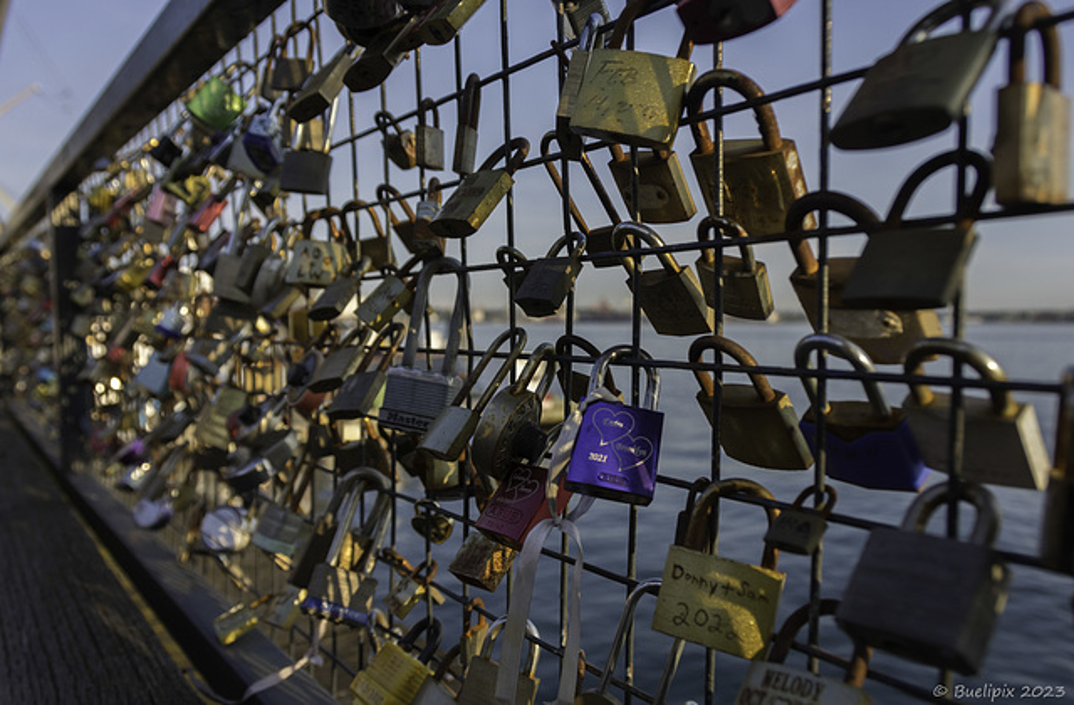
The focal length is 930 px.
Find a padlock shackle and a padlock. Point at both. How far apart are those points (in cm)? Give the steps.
Padlock shackle: pixel (423, 304), depth ~ 51.6 cm
Padlock: pixel (930, 586), depth ~ 28.5 cm
Offset across the image ~ 20.8 cm
Depth offset = 51.6 - 28.5 = 23.1 cm
Distance = sqrt(offset across the image**2 + depth offset**2) = sqrt(20.8**2 + 23.1**2) = 31.1 cm
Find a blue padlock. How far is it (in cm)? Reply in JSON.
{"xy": [618, 440], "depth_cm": 37.8}
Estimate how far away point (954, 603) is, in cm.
28.0
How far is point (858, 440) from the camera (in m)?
0.33
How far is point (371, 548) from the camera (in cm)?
58.2
